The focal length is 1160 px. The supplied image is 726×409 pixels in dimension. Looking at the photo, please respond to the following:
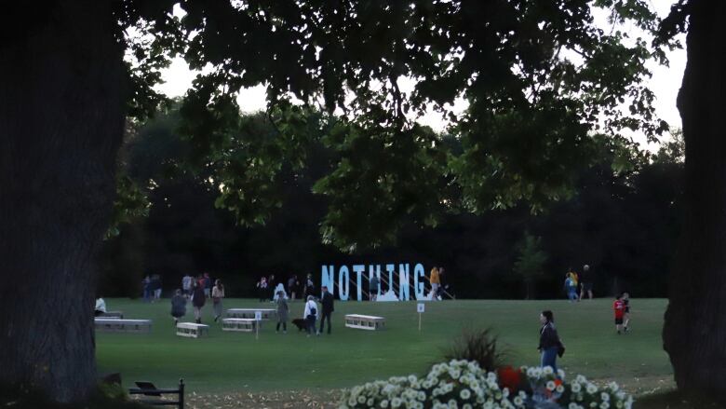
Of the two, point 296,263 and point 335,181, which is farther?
point 296,263

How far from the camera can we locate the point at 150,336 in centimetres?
4106

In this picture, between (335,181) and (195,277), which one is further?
(195,277)

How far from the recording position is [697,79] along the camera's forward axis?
52.6 feet

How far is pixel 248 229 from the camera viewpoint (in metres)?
78.6

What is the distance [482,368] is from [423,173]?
40.9 ft

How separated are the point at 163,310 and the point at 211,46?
136ft

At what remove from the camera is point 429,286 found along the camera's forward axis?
70125 millimetres

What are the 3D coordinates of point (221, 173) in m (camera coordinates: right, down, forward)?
(-2.64, -0.57, 21.61)

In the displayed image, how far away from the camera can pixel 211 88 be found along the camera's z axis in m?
19.2

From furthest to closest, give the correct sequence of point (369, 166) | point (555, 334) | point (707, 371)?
point (555, 334)
point (369, 166)
point (707, 371)

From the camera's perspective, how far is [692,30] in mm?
16234

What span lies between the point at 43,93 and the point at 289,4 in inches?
141

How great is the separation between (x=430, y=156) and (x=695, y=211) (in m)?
6.01

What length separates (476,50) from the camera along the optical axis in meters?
15.6

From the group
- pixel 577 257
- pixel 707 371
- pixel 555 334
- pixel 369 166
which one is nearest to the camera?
pixel 707 371

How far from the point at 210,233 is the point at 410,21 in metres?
62.4

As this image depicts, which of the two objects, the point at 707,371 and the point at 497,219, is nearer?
the point at 707,371

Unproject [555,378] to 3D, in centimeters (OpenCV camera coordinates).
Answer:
(132, 119, 793)

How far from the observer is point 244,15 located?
1383 cm

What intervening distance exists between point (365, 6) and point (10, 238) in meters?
4.81

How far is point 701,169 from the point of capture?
627 inches

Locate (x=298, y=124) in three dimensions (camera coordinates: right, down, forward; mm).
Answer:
(-1220, -1510, 21797)
